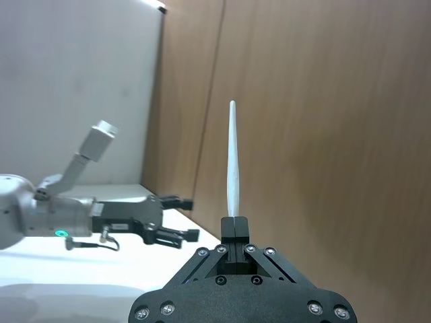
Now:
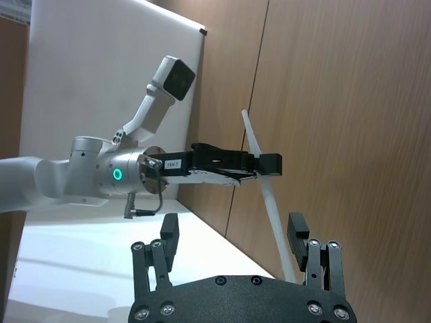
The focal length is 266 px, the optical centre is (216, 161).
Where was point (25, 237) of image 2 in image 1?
out of view
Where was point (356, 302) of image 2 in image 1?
[309, 267]
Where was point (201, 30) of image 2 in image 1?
[160, 8]
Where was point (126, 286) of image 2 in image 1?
[88, 269]
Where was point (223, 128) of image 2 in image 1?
[185, 109]
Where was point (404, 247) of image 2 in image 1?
[349, 214]
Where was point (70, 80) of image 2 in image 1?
[15, 56]
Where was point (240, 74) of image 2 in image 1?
[201, 54]
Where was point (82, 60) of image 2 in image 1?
[28, 34]
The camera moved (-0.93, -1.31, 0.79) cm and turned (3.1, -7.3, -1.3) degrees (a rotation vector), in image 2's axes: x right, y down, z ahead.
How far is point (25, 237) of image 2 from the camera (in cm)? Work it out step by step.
Match in image 1: out of view, so can't triangulate
Depth by eye ~ 62.8 cm
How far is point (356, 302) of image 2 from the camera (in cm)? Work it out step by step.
Match in image 1: (309, 267)
Lens distortion: small
Corrected for the turn = (309, 267) rotated by (-3.1, 7.3, 1.3) degrees = (349, 293)
Disparity in y = 293 - 302 = -9 px, too small to triangulate
Depth by eye ~ 46.1 cm
